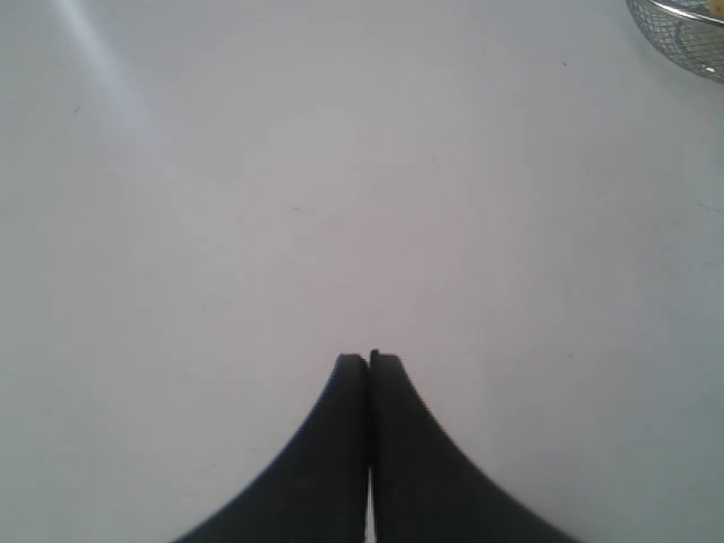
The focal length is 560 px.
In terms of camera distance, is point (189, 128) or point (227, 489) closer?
point (227, 489)

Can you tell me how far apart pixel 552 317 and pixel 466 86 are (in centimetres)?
18.9

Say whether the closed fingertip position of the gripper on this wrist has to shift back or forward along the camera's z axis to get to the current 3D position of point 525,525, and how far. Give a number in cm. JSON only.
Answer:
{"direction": "back", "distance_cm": 5.8}

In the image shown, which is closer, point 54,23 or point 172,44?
point 172,44

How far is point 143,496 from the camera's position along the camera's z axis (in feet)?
0.730

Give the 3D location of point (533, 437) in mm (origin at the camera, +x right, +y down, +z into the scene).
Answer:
(66, 73, 214)

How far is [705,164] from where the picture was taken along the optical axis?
0.295m

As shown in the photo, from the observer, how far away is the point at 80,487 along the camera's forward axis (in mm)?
229

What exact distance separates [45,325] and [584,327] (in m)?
0.264

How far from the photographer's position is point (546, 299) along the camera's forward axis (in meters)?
0.254

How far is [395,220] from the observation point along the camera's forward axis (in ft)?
0.992

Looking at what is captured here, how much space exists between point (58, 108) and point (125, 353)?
10.63 inches

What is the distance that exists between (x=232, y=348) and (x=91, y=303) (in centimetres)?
9.0

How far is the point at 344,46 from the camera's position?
436 millimetres

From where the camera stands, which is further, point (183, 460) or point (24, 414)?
point (24, 414)

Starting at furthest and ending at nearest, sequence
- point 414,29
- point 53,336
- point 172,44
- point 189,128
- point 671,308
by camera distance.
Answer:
1. point 172,44
2. point 414,29
3. point 189,128
4. point 53,336
5. point 671,308

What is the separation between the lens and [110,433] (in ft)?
0.797

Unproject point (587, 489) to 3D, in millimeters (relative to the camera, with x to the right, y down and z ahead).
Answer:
(81, 86, 199)

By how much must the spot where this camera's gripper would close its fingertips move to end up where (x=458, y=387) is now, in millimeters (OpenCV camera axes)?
(39, 27, 112)

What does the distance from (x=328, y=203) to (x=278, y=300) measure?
71 millimetres

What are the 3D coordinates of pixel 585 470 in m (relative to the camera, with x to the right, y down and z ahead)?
(0.082, 0.081, 0.204)

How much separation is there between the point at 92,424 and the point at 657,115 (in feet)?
1.108

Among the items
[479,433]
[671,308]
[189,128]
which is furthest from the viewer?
[189,128]

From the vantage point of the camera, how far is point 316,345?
0.256m

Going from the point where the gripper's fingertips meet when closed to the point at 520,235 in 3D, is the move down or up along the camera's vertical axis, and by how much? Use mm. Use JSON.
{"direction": "up", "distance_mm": 37}

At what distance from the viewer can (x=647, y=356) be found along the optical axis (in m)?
0.229

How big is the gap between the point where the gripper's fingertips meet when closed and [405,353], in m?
0.129
